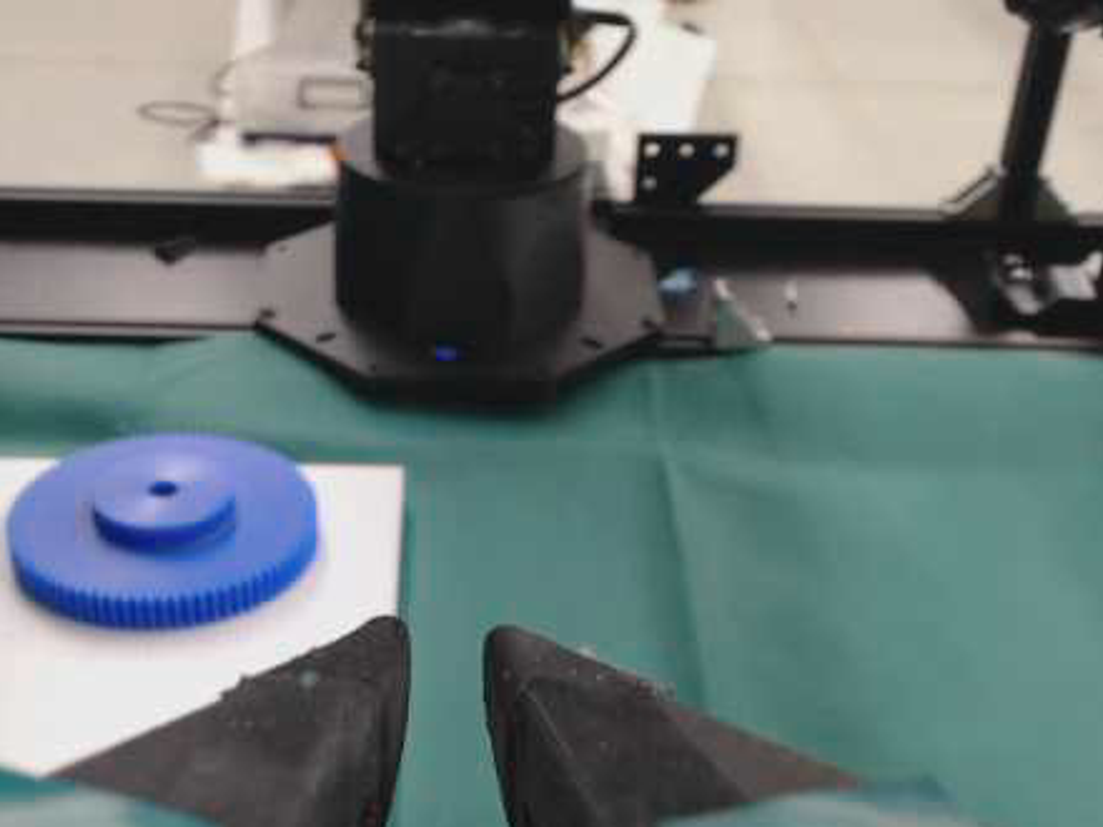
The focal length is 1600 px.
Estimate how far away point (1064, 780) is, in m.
0.540
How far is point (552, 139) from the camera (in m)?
0.743
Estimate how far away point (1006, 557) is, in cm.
65.6
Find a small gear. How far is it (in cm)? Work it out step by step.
Location: (154, 532)
Opposite edges: (8, 532), (317, 532)
Span in the image = 317 - 8 = 309 px
Actual span ≈ 12.2 cm
Depth = focal length · actual span / span in the image = 1600 · 12.2 / 309 = 63.2 cm
